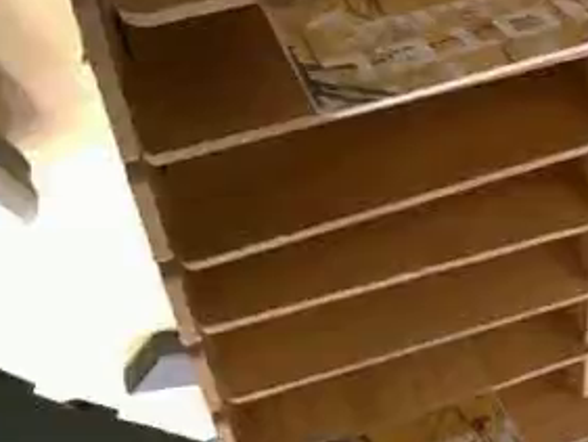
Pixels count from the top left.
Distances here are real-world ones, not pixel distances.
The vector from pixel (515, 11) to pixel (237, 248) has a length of 7.8 cm.
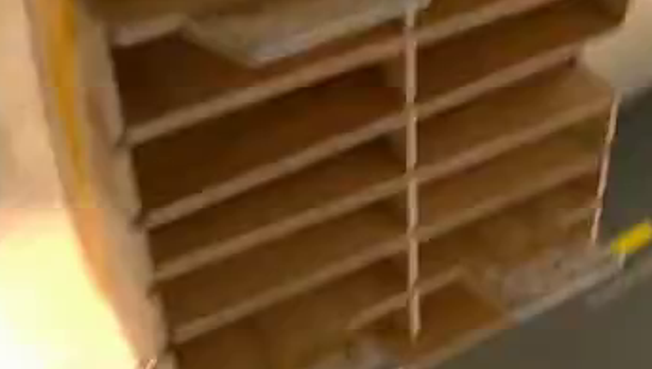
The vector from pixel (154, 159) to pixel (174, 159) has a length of 0.7 cm.
